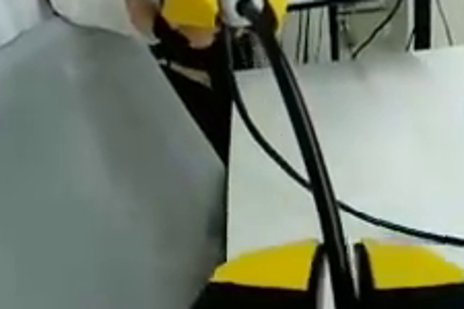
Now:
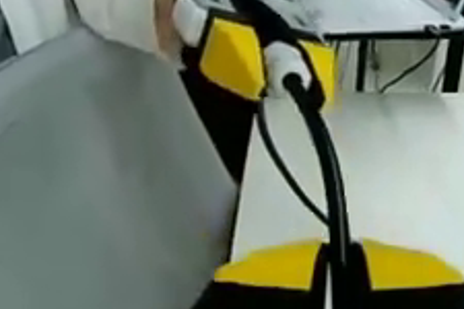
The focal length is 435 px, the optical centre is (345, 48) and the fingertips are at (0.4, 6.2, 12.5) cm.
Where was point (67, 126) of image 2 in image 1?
[49, 113]
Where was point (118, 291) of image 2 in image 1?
[113, 274]
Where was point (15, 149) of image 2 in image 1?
[3, 136]
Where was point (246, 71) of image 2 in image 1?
[202, 4]
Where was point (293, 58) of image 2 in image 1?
out of view
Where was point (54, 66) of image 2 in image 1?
[33, 54]
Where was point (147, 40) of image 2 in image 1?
[118, 19]
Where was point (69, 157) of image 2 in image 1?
[55, 142]
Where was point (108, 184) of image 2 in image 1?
[94, 168]
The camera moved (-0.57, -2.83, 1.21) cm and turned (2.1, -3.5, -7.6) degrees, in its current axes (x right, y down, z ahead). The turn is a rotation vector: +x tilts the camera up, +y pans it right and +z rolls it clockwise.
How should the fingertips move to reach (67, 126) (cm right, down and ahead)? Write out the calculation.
In image 1: (49, 113)
Lens distortion: too large to triangulate
Estimated depth ≈ 26.9 cm
Right of the camera ≈ -20.5 cm
Down from the camera ≈ 5.8 cm
Offset = (right, down, depth) - fingertips = (-20.5, 5.8, 26.9) - (0.4, 6.2, 12.5) = (-20.9, -0.4, 14.4) cm
Would the fingertips close on that exact spot? no
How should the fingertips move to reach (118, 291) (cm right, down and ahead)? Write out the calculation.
In image 1: (113, 274)
Lens distortion: too large to triangulate
Estimated depth ≈ 25.8 cm
Right of the camera ≈ -17.2 cm
Down from the camera ≈ 18.4 cm
Offset = (right, down, depth) - fingertips = (-17.2, 18.4, 25.8) - (0.4, 6.2, 12.5) = (-17.6, 12.2, 13.3) cm
Would the fingertips close on that exact spot? no
